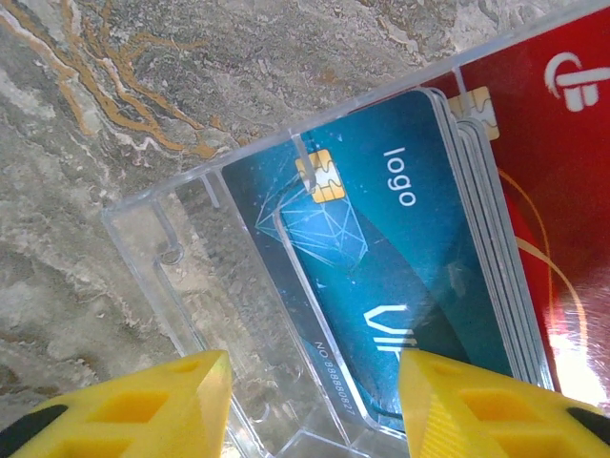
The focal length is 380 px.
From the camera's view, would pushing the teal card at column 372, row 258 on its right side make it slide toward the red card at column 562, row 144?
no
A person stands opposite the camera, facing it. Is 'reach left from the red card at column 562, row 144' the right advice for getting the teal card at column 372, row 258?
no
